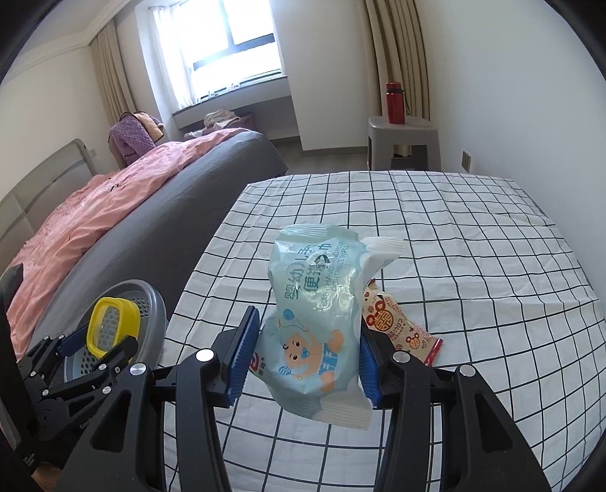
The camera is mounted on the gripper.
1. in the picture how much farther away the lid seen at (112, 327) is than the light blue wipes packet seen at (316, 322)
4.6cm
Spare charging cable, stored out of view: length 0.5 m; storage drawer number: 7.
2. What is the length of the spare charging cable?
0.5 m
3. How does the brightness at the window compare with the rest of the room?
The window is much brighter, nearly washed out
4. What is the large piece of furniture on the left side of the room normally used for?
It is a bed, normally used for sleeping or resting.
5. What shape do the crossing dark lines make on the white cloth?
The lines form a grid of roughly square boxes.
